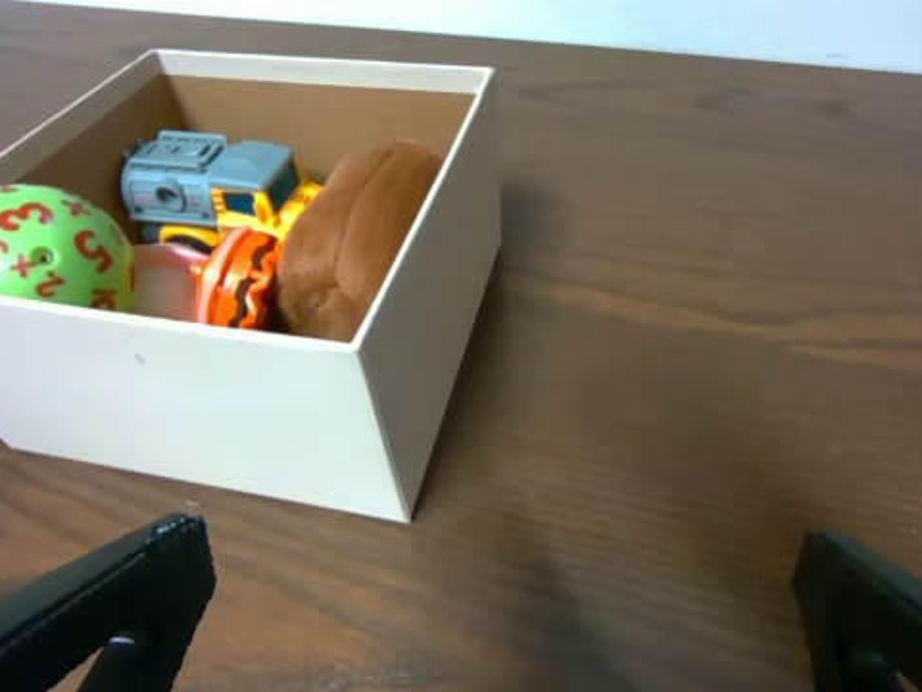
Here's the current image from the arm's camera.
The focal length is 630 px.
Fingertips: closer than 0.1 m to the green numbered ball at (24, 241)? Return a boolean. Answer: False
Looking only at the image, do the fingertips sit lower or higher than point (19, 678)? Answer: Higher
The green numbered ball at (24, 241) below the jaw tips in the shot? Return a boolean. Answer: False
